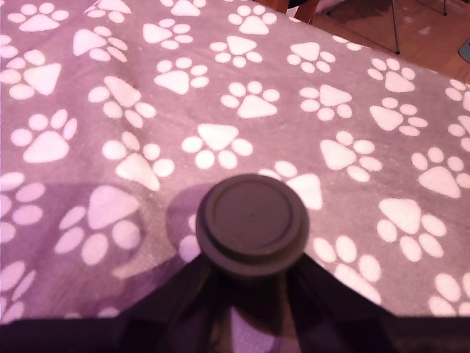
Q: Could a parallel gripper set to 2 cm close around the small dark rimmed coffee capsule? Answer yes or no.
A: No.
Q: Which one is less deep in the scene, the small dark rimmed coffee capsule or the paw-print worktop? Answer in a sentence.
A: In the comparison between the small dark rimmed coffee capsule and the paw-print worktop, the closer to the camera is the small dark rimmed coffee capsule.
